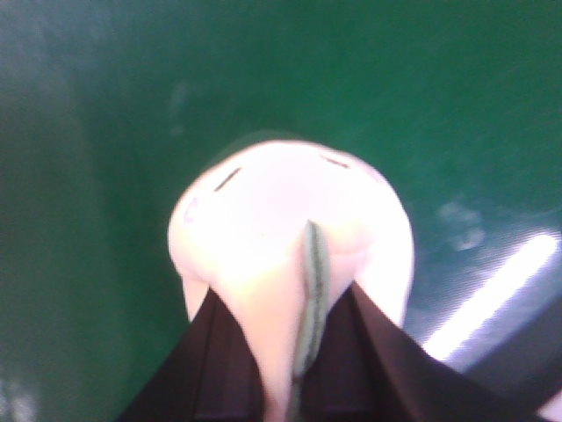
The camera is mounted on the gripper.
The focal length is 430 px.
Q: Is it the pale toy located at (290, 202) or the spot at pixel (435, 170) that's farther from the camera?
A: The spot at pixel (435, 170) is further.
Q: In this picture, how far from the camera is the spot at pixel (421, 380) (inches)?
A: The camera is 2.7 inches from the spot at pixel (421, 380).
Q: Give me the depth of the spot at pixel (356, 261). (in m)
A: Depth: 0.097 metres.
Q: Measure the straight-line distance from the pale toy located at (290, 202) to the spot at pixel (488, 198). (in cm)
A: 12.0 centimetres or so.
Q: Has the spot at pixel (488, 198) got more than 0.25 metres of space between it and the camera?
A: Nope
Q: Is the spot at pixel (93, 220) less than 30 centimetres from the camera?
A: Yep
